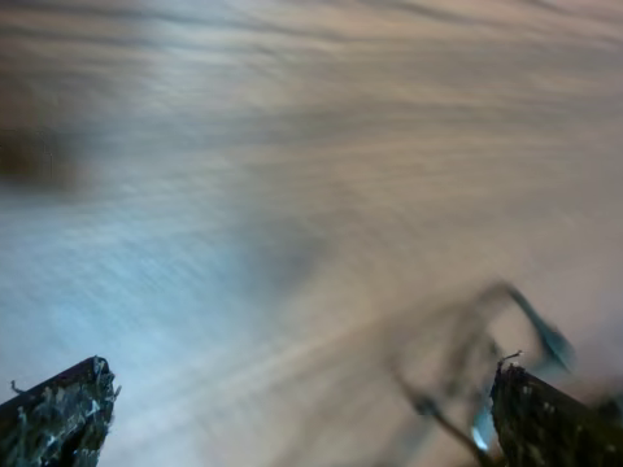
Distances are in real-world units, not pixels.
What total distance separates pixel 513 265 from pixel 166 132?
19.2 cm

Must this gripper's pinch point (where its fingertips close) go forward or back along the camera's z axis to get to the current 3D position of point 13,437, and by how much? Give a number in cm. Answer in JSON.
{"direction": "back", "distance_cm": 3.2}

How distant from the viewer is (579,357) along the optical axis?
33.3 cm

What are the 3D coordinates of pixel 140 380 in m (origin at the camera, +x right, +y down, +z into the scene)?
(-0.062, 0.054, 0.153)

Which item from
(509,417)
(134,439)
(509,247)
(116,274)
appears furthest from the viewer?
(509,247)

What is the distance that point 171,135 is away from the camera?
119mm

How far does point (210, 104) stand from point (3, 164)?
2.14 inches

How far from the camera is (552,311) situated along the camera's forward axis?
10.81 inches

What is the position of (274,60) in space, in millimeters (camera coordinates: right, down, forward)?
(-11, -50, 122)

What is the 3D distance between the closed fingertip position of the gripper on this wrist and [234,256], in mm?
63

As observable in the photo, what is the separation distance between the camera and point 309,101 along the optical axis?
0.435 ft

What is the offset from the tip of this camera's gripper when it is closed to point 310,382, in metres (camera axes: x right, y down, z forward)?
(0.001, 0.036, 0.102)

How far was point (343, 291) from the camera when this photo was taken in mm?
179

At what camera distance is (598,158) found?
21.9 cm

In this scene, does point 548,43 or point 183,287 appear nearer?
point 183,287

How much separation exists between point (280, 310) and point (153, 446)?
0.255 ft

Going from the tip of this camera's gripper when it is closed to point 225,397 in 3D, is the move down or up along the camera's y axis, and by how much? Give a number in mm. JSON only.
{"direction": "down", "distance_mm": 35}

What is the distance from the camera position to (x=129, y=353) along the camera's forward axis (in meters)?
0.146

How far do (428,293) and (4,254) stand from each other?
6.71 inches

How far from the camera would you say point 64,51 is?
0.099 metres

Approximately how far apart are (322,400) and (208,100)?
15.3 centimetres

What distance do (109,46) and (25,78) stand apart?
0.021 m

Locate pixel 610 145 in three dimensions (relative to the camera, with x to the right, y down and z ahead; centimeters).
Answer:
(15.5, -4.5, 21.8)

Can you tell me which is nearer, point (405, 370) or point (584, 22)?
point (584, 22)

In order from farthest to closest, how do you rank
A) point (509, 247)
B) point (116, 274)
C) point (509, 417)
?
point (509, 247), point (116, 274), point (509, 417)

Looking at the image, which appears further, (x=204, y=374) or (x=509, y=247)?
(x=509, y=247)

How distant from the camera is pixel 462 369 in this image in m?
0.256
